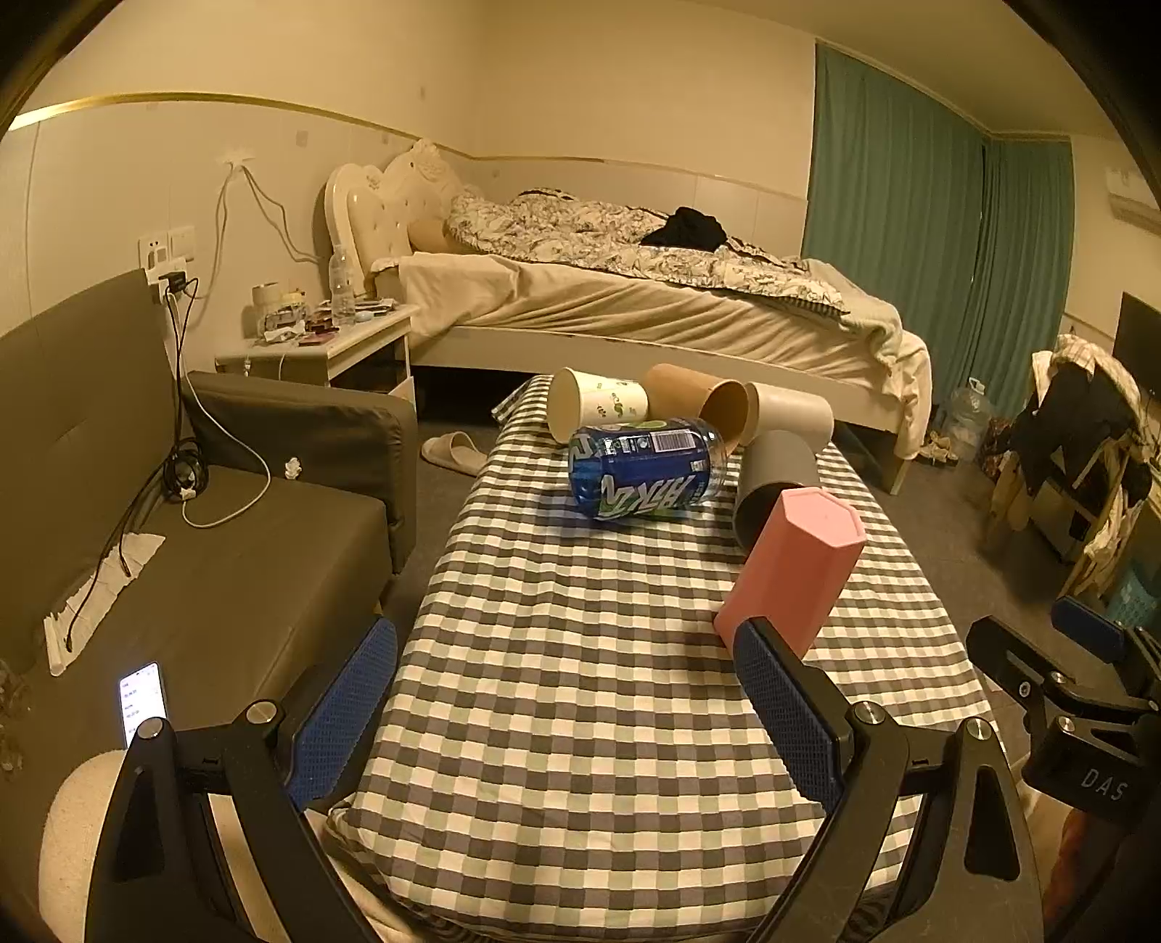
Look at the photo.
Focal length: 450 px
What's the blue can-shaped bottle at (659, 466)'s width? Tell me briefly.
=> Width-wise, the blue can-shaped bottle at (659, 466) comes in at 6.7 cm.
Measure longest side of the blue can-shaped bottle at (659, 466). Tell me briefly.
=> Taking its longest dimension, the blue can-shaped bottle at (659, 466) measures about 11.9 cm.
